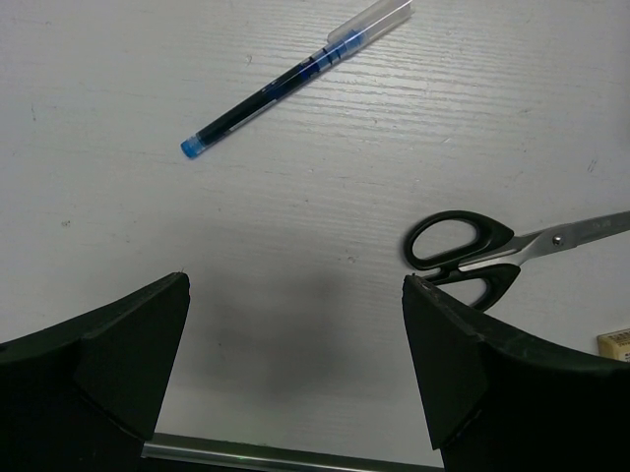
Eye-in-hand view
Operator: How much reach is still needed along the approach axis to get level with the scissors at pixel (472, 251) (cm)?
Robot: 5.1 cm
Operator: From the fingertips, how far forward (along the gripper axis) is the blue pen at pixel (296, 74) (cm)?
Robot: 11.5 cm
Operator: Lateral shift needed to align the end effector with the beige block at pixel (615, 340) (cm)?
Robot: 18.5 cm to the right
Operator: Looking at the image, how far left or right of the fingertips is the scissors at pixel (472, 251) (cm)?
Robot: 9.8 cm to the right
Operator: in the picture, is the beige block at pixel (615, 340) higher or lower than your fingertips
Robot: lower
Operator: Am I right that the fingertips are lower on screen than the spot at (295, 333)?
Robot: no
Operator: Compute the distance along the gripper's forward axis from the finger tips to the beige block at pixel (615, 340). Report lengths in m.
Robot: 0.015 m
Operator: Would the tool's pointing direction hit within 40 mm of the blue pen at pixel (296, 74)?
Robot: yes
